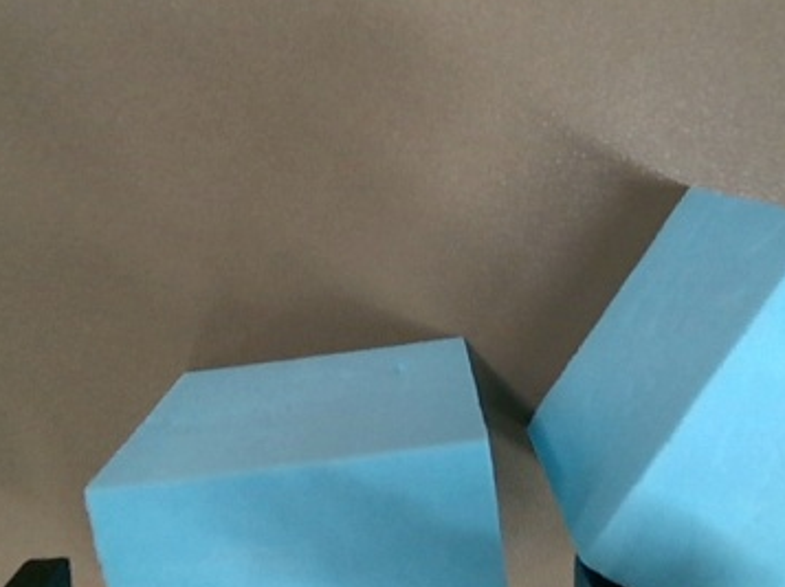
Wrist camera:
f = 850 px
In 3D, how far are the fingertips from the blue block @ (311, 574)? In centimetres, please. A rough figure will do. Just the number.
4
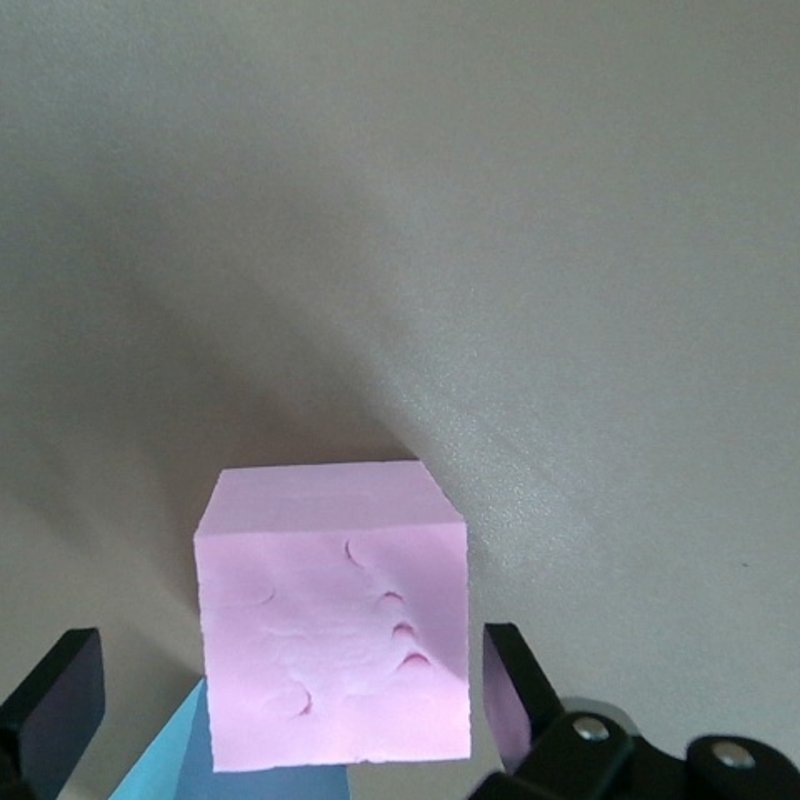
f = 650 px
In 3D, how far are the fingertips from the blue cube @ (190, 760)? In centimetres, please. A rough figure will do. Just the number.
5
